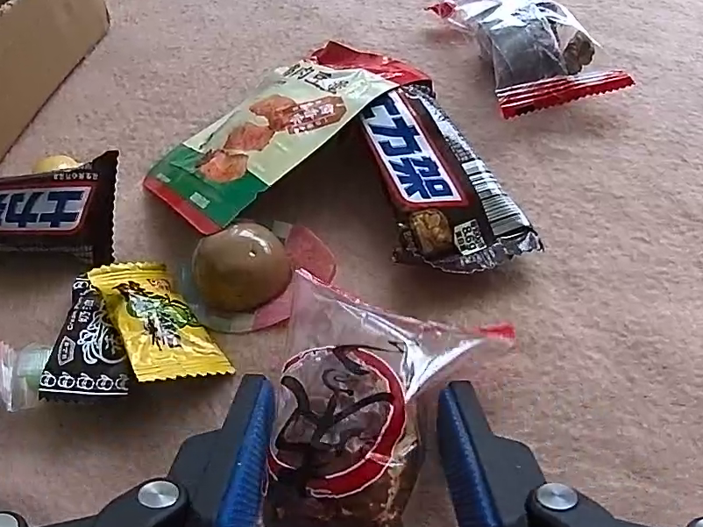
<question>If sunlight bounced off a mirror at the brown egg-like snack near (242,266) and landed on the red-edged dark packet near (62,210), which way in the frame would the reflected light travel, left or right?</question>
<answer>left</answer>
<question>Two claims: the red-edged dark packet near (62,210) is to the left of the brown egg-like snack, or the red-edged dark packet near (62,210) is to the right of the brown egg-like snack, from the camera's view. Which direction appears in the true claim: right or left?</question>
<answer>left</answer>
